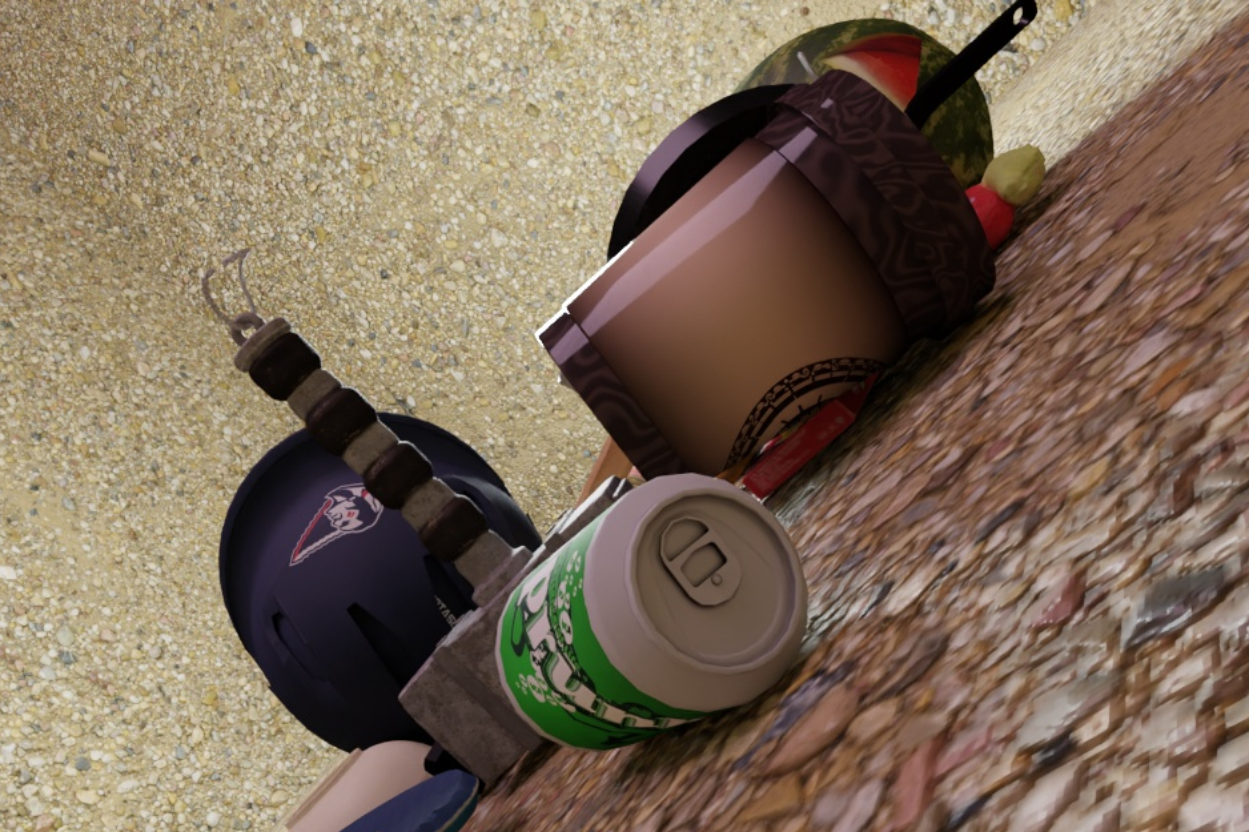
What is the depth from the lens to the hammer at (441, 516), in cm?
70.2
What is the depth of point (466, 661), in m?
0.814
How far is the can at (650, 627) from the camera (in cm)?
48.9
